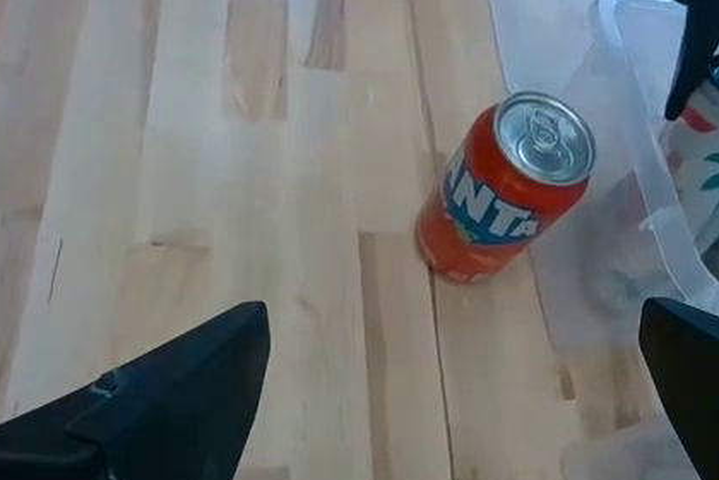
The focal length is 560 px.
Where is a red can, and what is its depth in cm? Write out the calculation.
Position in the image: (512, 184)
Edge pixels: (460, 147), (544, 231)
Size in the image = √((544 − 460)² + (231 − 147)²) = 119 px
Physical size ≈ 5.9 cm
Depth = focal length × physical size / size in the image = 560 × 5.9 / 119 = 27.8 cm
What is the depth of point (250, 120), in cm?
36.5
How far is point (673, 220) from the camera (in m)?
0.23
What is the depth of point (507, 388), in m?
0.34
